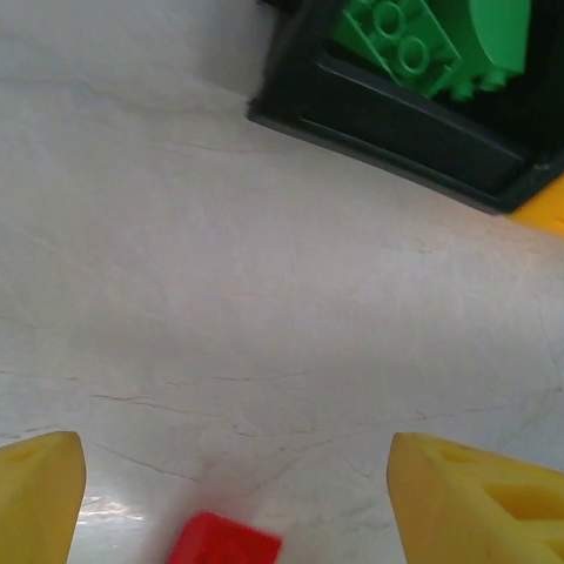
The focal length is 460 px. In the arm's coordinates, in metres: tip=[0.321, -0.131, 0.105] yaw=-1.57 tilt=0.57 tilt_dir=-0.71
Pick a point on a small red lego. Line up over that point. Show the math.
Small red lego: at (222, 543)
Spot straight below the gripper: (146, 370)
Error right in the picture ~ 0.027 m
Error up in the picture ~ -0.068 m
Picture right, in the arm's axes = (cos(yaw), sin(yaw)) = (cos(-1.57), sin(-1.57)) = (0.001, -1.000)
Picture up, in the arm's axes = (-sin(yaw), cos(yaw)) = (1.000, 0.001)
Move = error right * picture right + error up * picture up = 0.027 * (0.001, -1.000) + (-0.068) * (1.000, 0.001) = (-0.068, -0.027) m
Target = tip + move = (0.321, -0.131) + (-0.068, -0.027) = (0.253, -0.158) m
Length of the move = sqrt((-0.068)**2 + (-0.027)**2) = 0.073 m
Lined up already (within 0.02 m)? 0.073 >= 0.02, so no
